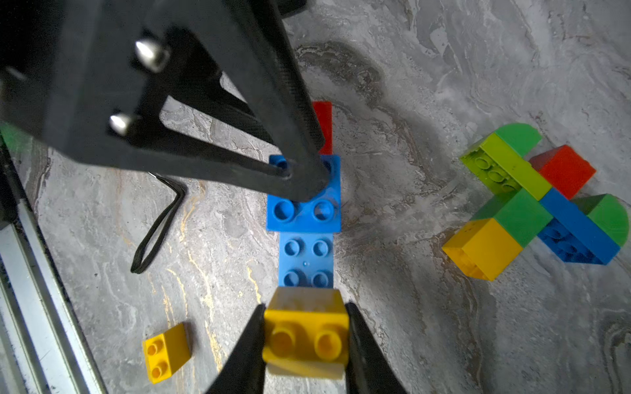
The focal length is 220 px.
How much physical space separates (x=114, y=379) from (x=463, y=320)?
327 millimetres

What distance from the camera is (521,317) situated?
201 mm

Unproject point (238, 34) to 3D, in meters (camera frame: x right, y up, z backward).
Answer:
(-0.016, 0.034, -0.051)

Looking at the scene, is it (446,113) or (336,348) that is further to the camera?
(446,113)

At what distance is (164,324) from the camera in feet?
0.700

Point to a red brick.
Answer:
(324,126)

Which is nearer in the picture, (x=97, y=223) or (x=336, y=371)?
(x=336, y=371)

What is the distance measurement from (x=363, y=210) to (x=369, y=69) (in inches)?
6.15

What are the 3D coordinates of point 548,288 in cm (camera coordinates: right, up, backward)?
(22.5, -8.3, -20.5)

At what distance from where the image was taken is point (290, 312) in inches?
3.24

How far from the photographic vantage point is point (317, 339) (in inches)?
3.04

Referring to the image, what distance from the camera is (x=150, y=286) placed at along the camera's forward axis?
221 mm

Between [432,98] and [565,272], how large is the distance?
0.661 feet

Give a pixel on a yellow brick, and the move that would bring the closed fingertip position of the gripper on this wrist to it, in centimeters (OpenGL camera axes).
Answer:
[306,338], offset (0.0, 0.2, 1.5)

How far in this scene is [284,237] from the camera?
113 millimetres

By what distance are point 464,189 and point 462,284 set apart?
0.284 feet

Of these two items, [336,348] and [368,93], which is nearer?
[336,348]

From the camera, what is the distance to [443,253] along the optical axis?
0.705 ft

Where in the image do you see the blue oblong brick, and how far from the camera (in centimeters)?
[306,262], 11.2 centimeters

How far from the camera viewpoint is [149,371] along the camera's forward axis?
183mm
